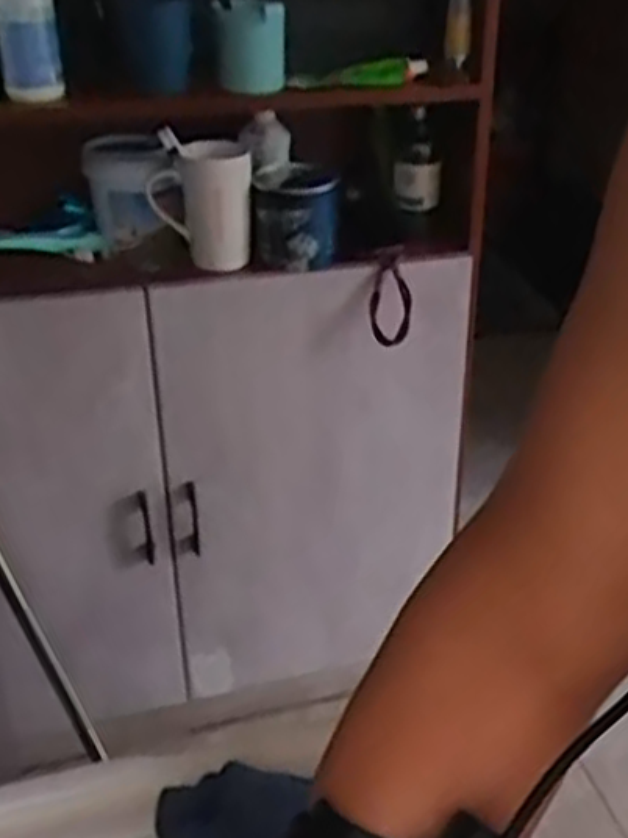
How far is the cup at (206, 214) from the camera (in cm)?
131.6
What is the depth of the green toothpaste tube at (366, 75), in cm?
125.7
